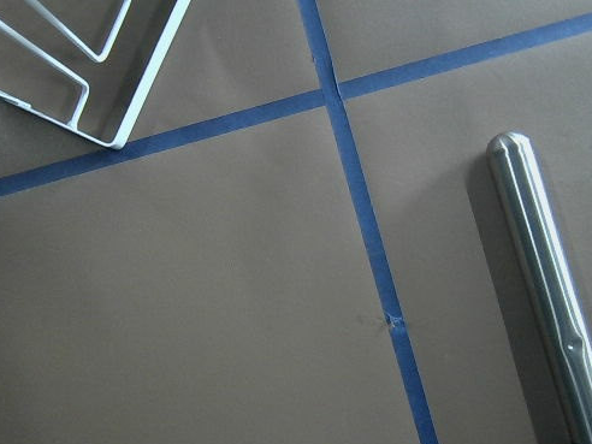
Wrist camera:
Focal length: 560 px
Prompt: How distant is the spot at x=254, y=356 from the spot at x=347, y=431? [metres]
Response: 0.067

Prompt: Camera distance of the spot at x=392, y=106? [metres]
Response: 0.314

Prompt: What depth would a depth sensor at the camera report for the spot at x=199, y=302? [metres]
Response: 0.316

